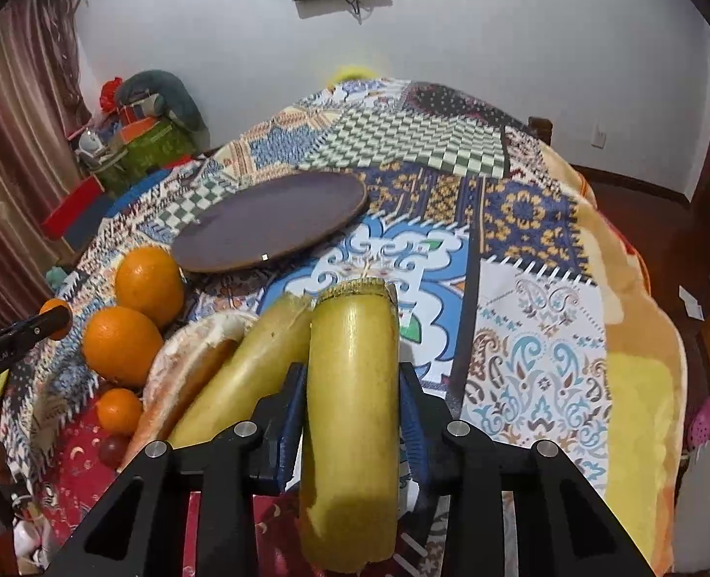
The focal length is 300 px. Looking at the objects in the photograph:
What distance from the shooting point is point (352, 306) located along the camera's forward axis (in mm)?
117

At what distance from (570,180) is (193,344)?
20.43 inches

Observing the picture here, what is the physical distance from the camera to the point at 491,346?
15.4 cm

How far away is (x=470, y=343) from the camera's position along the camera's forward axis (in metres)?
0.153

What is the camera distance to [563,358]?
147 mm

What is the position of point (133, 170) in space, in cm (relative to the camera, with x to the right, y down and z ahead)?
(-113.2, -62.3, 116.2)

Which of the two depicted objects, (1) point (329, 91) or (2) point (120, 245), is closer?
(2) point (120, 245)

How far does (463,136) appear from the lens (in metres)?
0.365

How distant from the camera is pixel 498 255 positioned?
0.201 metres

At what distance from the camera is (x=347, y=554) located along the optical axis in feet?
0.231

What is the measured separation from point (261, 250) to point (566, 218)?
0.274m

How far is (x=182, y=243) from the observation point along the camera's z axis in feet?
0.855

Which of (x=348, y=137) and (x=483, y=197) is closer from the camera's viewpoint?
(x=483, y=197)

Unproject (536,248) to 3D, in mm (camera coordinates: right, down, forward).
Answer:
(146, -33, 211)

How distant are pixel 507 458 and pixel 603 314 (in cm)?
16.4

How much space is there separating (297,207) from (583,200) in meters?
0.331

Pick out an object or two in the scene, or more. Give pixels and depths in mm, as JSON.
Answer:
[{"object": "dark round fruit", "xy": [111, 449], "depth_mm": 115}, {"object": "pomelo wedge", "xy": [195, 360], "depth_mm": 122}, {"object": "plate", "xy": [269, 224], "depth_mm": 274}]

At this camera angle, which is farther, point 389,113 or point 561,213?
point 389,113
